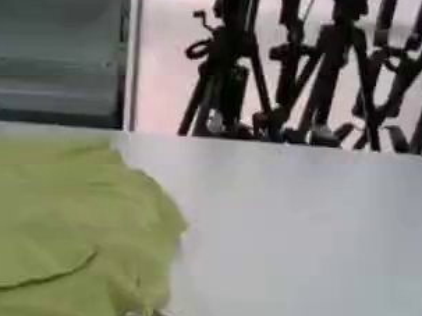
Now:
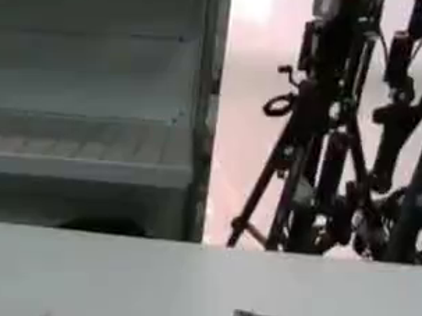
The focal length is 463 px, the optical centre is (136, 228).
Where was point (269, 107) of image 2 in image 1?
[191, 51]
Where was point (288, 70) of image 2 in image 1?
[202, 15]
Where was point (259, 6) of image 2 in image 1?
out of view
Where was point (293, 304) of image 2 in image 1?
[149, 155]
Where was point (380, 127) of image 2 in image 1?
[278, 64]
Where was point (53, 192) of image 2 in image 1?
hidden
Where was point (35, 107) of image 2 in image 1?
out of view
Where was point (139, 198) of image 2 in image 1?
hidden
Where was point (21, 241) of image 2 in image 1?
out of view
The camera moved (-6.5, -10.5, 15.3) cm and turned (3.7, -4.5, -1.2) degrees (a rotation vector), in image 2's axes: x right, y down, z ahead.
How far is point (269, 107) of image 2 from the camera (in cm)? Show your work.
Same point in image 1: (191, 51)
Lens distortion: small
With the camera's turn undone = (191, 51) rotated by (-3.7, 4.5, 1.2) degrees = (230, 84)
Parallax in x = 230 − 269 = -39 px
Pixels from centre = 230 − 136 = 94 px
Depth = (focal length × move right − pixels from centre × move ahead) ÷ parallax = (463 × (-6.5) − 94 × 15.3) ÷ (-39) = (-3009.5 − 1438.2) ÷ (-39) = -4447.7 ÷ (-39) = 114.0 cm
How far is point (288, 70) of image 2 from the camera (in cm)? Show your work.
Same point in image 1: (202, 15)
Lens distortion: small
With the camera's turn undone = (202, 15) rotated by (-3.7, 4.5, 1.2) degrees = (241, 49)
Parallax in x = 241 − 288 = -47 px
Pixels from centre = 241 − 136 = 105 px
Depth = (focal length × move right − pixels from centre × move ahead) ÷ parallax = (463 × (-6.5) − 105 × 15.3) ÷ (-47) = (-3009.5 − 1606.5) ÷ (-47) = -4616 ÷ (-47) = 98.2 cm
